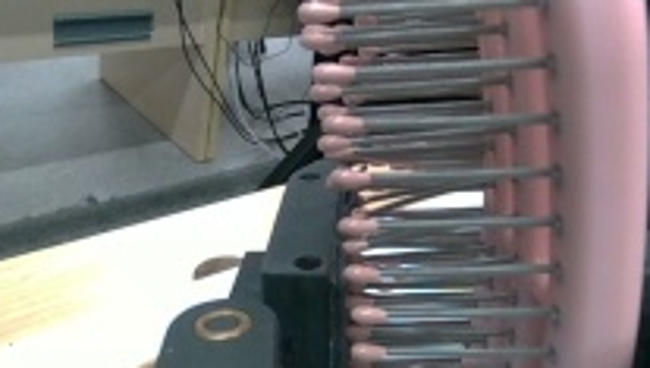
Estimate how far from the lens the point at (416, 240) is. Round it. -> 9 centimetres.
What depth does the camera see the point at (130, 58) at? Round it. -> 192 centimetres.
Is the point at (171, 51) nearer to the camera than the point at (130, 39), or the other way round? -> The point at (130, 39).
Please identify which of the point at (321, 350) and the point at (64, 202) is nearest the camera. -> The point at (321, 350).
If I'm looking through this camera, how far away is the point at (639, 70)? Round it. -> 7 centimetres.
